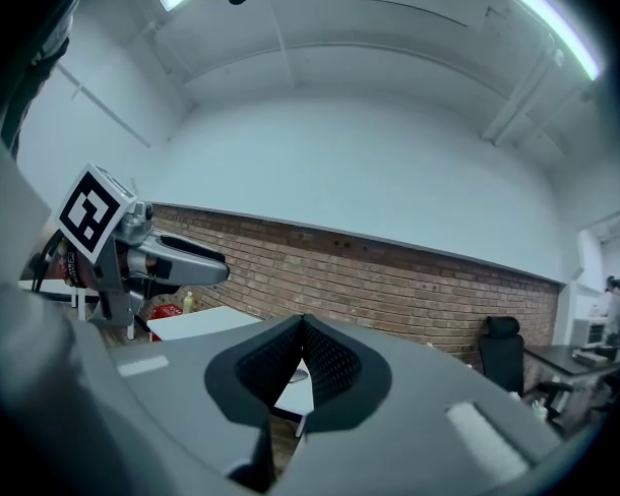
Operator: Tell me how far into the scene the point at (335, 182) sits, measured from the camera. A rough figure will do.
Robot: The camera is 94 cm from the point at (335, 182).
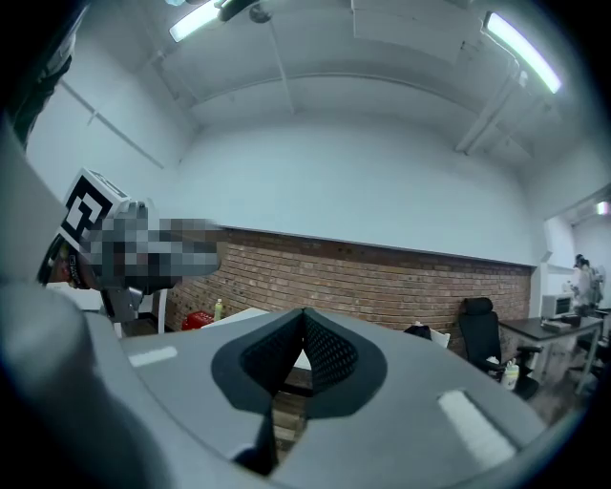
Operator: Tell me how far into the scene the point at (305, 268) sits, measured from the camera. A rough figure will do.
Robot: The camera is 120 cm from the point at (305, 268).
